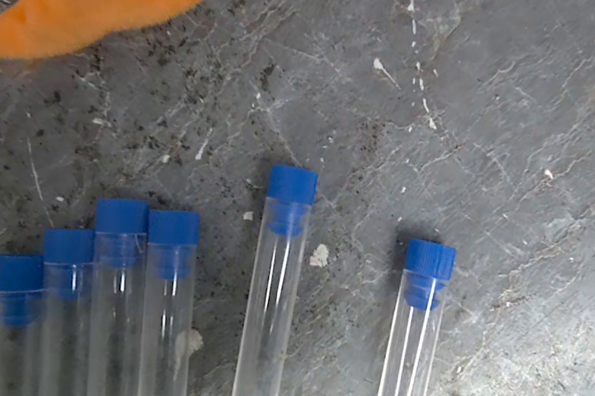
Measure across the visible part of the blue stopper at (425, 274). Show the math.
Physical size ≈ 2.2 cm
Endpoints: (417, 308), (434, 243)
Apparent size = √((434 - 417)² + (308 - 243)²) = 67 px
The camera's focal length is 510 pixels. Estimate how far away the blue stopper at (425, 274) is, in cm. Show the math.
Depth = focal length × physical size / apparent size = 510 × 2.2 / 67 = 16.7 cm
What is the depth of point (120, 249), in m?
0.162
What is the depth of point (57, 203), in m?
0.171
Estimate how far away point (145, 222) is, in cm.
16.4
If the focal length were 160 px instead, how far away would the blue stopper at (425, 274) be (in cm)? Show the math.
Depth = focal length × physical size / apparent size = 160 × 2.2 / 67 = 5.3 cm
